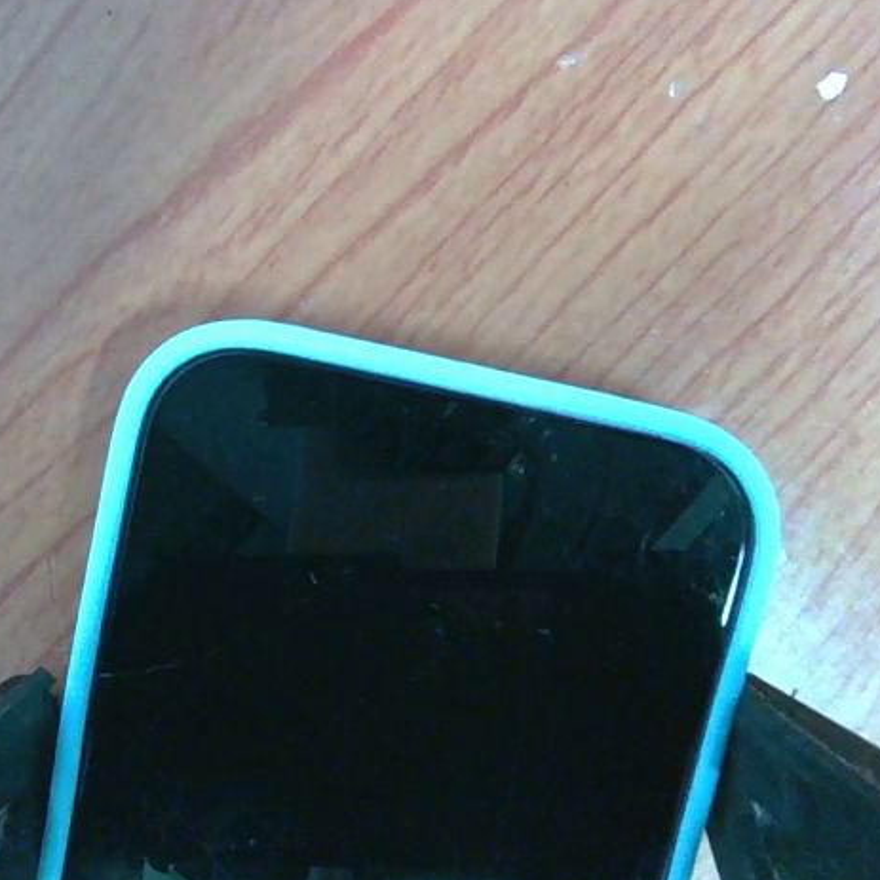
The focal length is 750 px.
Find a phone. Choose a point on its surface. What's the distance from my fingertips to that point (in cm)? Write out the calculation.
Where the fingertips would meet: at (378, 721), depth: about 9.5 cm
Phone: at (422, 609), depth: about 9.0 cm
Forward = object depth - fingertip depth = 9.0 - 9.5 = -0.5 cm
Right of the fingertips: about 0.5 cm
Down from the fingertips: about -1.6 cm
Total distance = sqrt(forward^2 + right^2 + down^2) = sqrt((-0.5)^2 + 0.5^2 + (-1.6)^2) = 1.7 cm
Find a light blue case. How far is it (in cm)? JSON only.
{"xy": [333, 350], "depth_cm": 8.5}
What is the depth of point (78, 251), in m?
0.091
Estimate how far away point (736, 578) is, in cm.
8.7
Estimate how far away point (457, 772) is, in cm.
9.1
